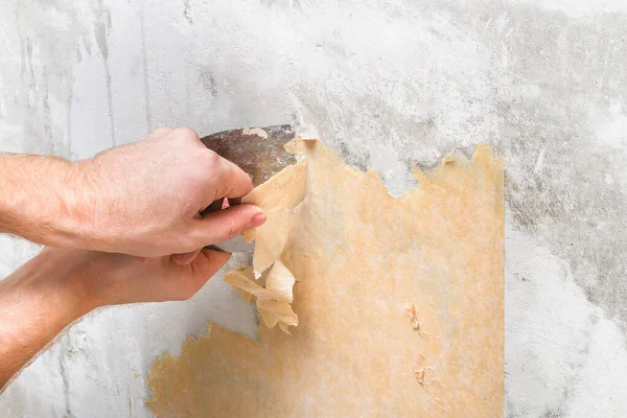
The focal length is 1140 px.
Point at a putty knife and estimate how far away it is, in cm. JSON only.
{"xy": [252, 161], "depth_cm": 87.4}
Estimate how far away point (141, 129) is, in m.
0.98
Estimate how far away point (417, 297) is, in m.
0.82
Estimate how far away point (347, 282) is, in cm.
86.0
